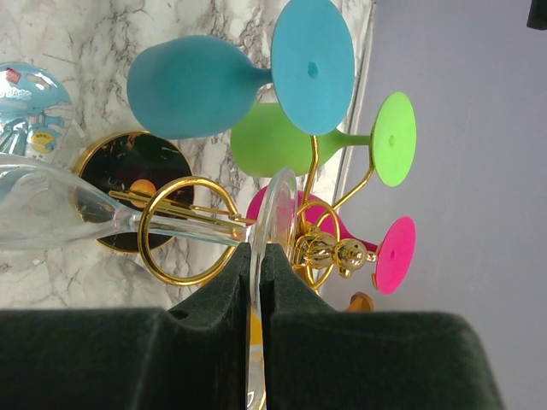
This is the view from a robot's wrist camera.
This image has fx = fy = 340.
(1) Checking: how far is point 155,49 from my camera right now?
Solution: Roughly 26.4 cm.
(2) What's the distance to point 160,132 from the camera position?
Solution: Close to 28.2 cm.
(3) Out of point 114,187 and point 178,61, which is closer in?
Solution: It's point 178,61.
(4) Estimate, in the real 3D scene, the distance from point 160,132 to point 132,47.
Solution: It comes to 19.6 cm.
